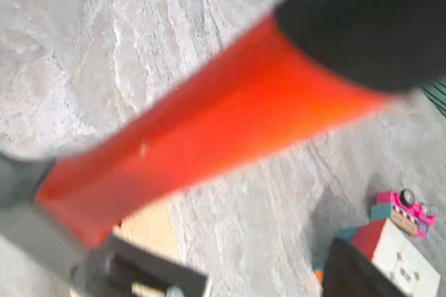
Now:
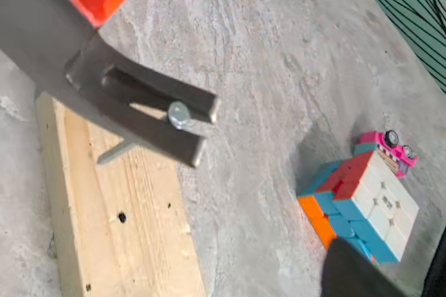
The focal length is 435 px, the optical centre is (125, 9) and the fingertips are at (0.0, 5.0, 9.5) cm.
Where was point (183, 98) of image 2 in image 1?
[177, 281]
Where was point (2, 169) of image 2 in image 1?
[11, 276]
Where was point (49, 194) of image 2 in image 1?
out of view
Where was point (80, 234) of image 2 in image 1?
out of view
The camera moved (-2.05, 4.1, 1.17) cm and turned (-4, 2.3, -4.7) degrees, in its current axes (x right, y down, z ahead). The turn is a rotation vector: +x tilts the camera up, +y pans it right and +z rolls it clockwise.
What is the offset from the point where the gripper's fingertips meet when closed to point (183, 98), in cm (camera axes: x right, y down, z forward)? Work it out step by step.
In image 1: (177, 281)
Lens distortion: small, but non-square pixels can throw off triangulation
Depth by eye ≈ 12.8 cm
Right of the camera ≈ 1.7 cm
Down from the camera ≈ 2.4 cm
Offset = (right, down, depth) − fingertips = (1.7, 2.4, 12.8) − (0.0, 5.0, 9.5) = (1.7, -2.6, 3.3) cm
Would closing now pinch that exact spot? no
